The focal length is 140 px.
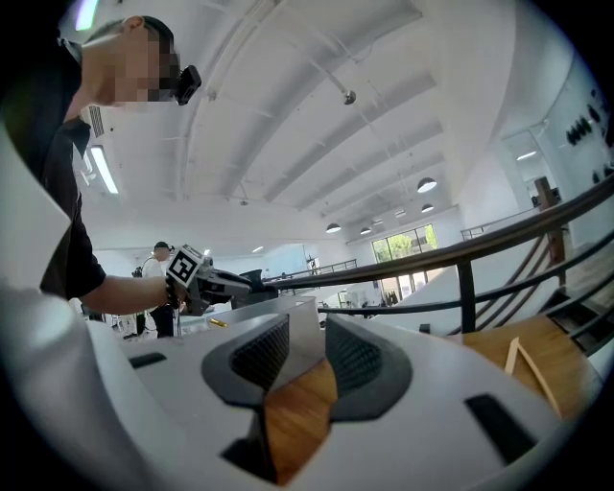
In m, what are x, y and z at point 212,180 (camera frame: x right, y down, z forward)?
(-2.458, -1.642, 3.250)

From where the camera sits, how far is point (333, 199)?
225.12 inches

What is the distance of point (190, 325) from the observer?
1174 millimetres

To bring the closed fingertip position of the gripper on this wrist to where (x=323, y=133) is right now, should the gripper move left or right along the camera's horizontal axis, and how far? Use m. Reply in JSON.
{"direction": "right", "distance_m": 0.410}

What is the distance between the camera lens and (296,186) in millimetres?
4649

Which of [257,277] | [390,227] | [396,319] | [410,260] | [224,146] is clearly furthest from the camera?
[390,227]

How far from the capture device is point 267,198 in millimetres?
4927

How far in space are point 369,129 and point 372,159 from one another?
3.951 feet

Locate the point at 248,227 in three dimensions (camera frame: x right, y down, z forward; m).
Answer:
(-1.929, -0.518, 4.695)

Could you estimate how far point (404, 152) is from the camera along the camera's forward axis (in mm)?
3299

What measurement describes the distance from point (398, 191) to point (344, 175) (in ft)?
8.829

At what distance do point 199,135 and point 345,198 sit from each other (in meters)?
5.281

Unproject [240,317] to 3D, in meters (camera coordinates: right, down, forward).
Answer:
(-0.255, 0.292, 0.497)

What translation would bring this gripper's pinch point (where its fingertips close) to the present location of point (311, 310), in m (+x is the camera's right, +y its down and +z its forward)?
(0.026, 0.176, 0.358)

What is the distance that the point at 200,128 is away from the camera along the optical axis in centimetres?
178.1

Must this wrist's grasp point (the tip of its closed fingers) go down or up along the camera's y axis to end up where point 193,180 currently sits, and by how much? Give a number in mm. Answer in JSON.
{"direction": "up", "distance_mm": 1567}

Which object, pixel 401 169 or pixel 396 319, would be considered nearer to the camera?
pixel 396 319

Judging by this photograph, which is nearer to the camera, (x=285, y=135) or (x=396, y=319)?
(x=396, y=319)

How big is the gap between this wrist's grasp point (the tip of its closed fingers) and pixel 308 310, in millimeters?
390

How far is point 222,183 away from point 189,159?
1.297 m

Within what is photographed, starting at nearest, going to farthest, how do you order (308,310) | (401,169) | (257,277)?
(308,310) < (257,277) < (401,169)

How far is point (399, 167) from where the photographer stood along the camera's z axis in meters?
3.969

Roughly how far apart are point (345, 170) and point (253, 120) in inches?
121.68

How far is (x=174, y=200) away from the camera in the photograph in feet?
10.258

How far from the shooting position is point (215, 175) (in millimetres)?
3117

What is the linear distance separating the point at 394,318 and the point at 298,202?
5.137 meters

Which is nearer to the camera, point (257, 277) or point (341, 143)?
point (257, 277)
